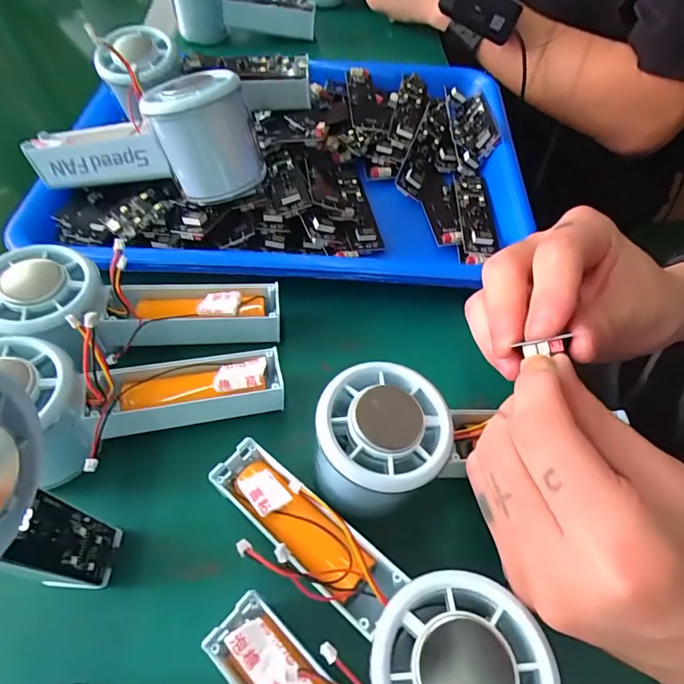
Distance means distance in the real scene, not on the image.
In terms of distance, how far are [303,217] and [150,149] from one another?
0.323 feet

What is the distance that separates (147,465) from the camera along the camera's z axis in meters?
0.234

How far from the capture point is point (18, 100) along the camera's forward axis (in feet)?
2.777

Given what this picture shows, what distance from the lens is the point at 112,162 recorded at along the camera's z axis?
283 millimetres

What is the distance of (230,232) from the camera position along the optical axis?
289mm

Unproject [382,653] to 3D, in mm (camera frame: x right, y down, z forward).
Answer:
(13, 102, 150)

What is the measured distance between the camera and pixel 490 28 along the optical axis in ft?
1.374

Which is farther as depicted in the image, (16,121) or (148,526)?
(16,121)

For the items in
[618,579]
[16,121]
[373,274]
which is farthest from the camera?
[16,121]

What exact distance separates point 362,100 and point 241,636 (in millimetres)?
373

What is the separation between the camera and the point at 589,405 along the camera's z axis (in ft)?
0.550

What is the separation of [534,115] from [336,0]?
284mm

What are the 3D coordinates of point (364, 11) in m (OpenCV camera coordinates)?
(0.028, -0.406, 0.560)

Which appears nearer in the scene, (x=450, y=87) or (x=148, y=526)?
(x=148, y=526)

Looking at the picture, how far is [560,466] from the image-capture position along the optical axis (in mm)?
138

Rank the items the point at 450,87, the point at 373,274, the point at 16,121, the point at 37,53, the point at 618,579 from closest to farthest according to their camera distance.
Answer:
the point at 618,579
the point at 373,274
the point at 450,87
the point at 37,53
the point at 16,121

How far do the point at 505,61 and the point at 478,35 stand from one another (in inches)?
1.45

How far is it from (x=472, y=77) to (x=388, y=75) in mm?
73

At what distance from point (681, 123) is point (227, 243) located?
430 millimetres

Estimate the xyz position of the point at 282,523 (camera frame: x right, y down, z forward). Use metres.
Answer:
(-0.026, 0.078, 0.196)

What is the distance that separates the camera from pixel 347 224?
31.0cm

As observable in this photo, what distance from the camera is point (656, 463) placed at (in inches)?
6.00

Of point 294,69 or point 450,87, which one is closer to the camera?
point 294,69
